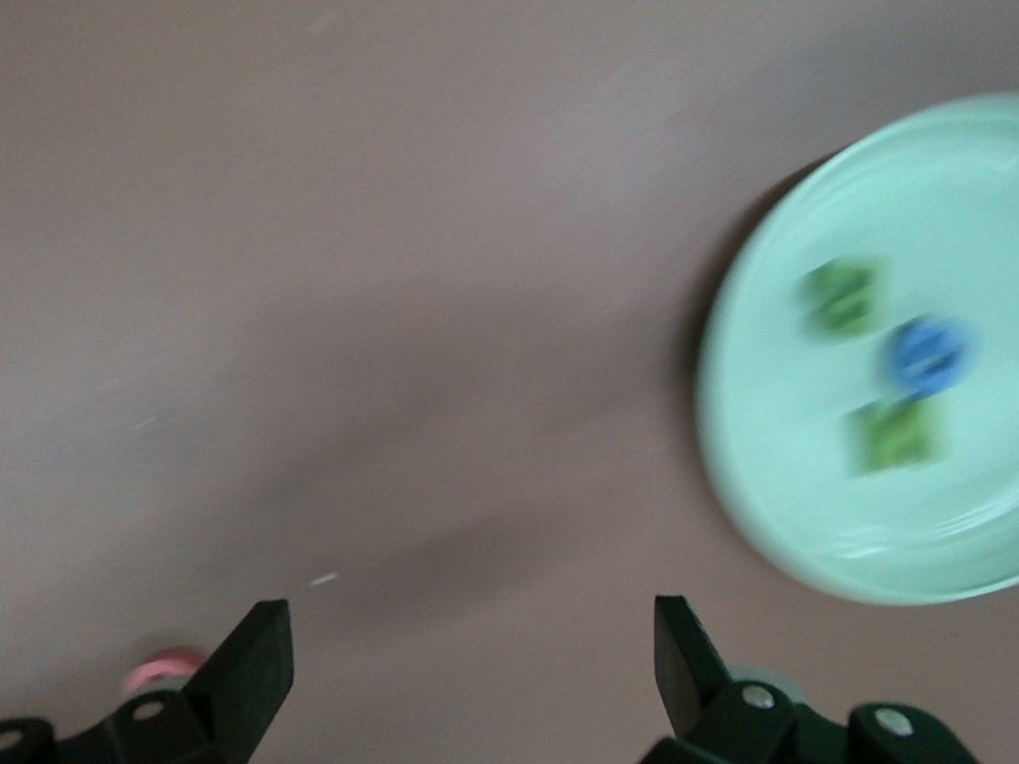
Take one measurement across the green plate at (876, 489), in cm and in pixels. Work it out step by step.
Real size ≈ 18.6 cm
Edges: (858, 142), (858, 599)
Apparent size = 599 - 142 = 457 px
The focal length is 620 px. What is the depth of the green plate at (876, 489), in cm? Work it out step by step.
Distance = focal length · real size / apparent size = 620 · 18.6 / 457 = 25.2 cm
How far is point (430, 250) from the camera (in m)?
0.252
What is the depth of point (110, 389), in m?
0.261
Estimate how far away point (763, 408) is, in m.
0.262
